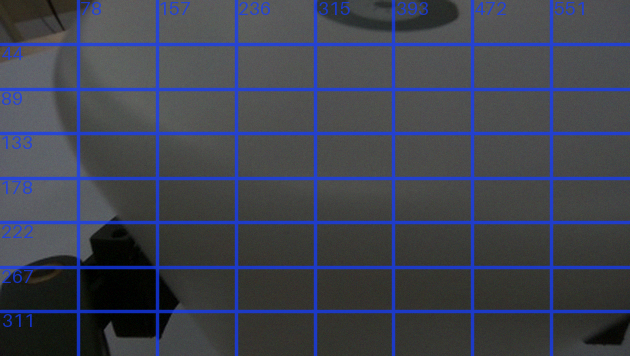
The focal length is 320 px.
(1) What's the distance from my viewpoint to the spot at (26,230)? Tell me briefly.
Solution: That's 6.4 inches.
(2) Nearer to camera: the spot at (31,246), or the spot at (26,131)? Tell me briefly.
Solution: The nearer one is the spot at (31,246).
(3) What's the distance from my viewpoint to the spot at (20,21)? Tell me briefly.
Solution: It's roughly 46.3 inches from the lens.
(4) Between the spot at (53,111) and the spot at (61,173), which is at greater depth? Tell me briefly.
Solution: It's the spot at (53,111).
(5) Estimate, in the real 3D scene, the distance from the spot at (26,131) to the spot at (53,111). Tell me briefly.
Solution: Looks like 0.9 inches.
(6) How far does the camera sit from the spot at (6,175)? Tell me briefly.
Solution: I'd say 7.4 inches.
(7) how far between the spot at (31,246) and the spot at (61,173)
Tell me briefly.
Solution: It comes to 2.0 inches.
